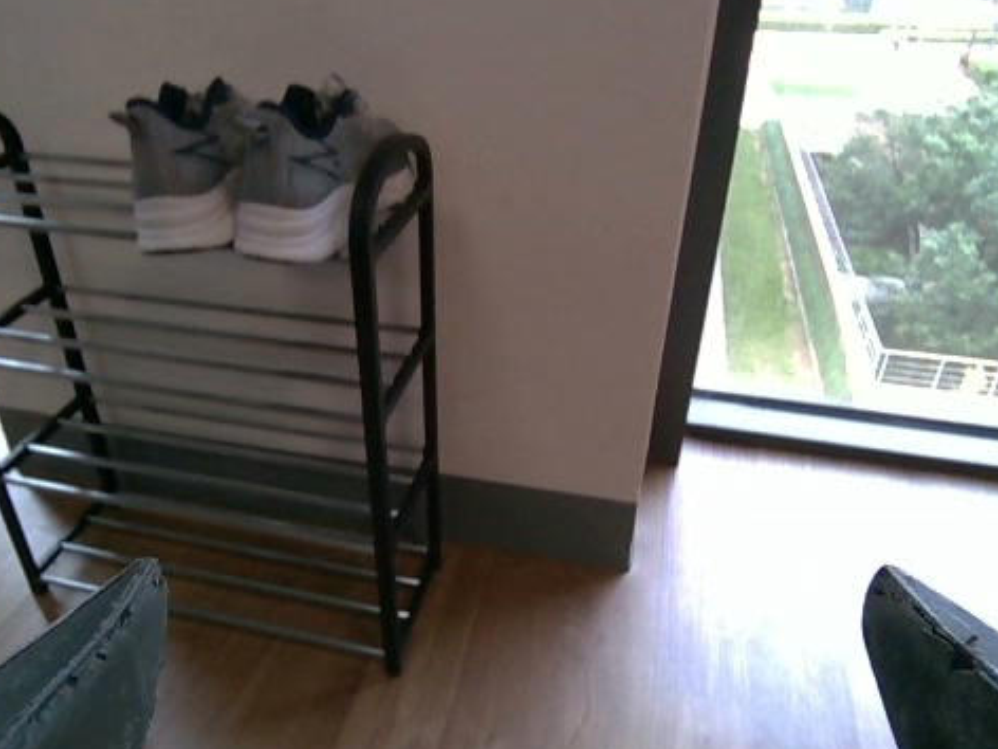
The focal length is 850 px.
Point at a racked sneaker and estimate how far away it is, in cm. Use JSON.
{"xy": [185, 161], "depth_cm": 68.3}
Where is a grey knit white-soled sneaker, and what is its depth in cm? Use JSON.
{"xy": [311, 140], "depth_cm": 66.8}
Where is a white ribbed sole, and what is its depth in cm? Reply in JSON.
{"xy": [269, 231], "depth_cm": 68.7}
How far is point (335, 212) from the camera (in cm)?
68.9
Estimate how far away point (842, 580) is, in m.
1.06
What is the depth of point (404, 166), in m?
0.75
